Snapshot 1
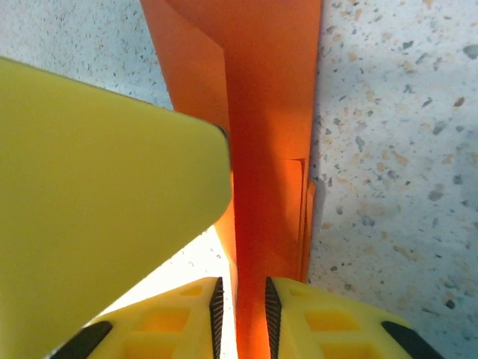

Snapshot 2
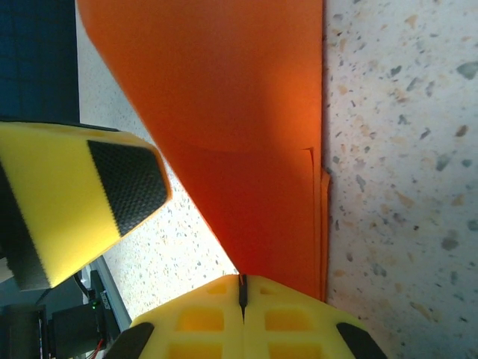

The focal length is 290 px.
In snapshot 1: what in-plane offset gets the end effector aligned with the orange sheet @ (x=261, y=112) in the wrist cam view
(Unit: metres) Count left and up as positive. [-0.01, +0.05]
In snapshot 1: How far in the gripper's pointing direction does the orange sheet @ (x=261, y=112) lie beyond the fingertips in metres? 0.03
